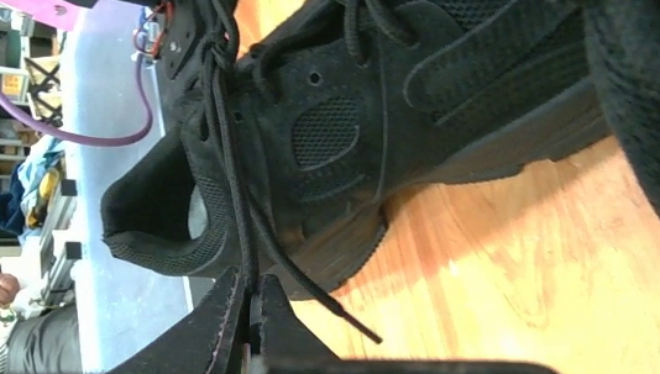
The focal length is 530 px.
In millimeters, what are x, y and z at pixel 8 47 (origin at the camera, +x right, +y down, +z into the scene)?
(-2518, -1099, 3945)

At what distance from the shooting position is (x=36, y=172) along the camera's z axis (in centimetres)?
113.2

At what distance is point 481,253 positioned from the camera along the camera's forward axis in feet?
0.71

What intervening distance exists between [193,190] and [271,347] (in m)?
0.20

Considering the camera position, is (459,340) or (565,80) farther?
(459,340)

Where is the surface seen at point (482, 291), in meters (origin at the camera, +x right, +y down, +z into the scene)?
(0.060, 0.042, 0.215)

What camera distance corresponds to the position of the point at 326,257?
0.829ft

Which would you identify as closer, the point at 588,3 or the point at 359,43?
the point at 588,3

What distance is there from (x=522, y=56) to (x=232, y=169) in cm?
9.1

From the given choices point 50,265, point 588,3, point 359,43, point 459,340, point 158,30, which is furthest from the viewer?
point 50,265

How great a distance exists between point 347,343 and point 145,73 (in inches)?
15.69

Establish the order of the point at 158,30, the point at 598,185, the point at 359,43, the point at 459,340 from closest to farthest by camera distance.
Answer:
the point at 359,43 → the point at 598,185 → the point at 459,340 → the point at 158,30

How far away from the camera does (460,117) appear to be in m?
0.16

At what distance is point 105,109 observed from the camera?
699mm

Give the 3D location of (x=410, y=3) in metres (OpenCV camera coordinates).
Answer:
(0.021, -0.049, 0.147)

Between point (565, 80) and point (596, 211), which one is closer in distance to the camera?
point (565, 80)

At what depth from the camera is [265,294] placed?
0.12 m

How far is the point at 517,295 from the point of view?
20.4 centimetres

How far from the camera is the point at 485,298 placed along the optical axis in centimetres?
21.5

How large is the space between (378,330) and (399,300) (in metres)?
0.02

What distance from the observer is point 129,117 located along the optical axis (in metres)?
0.61

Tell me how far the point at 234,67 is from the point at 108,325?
0.58 m

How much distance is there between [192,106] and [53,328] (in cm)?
87.1
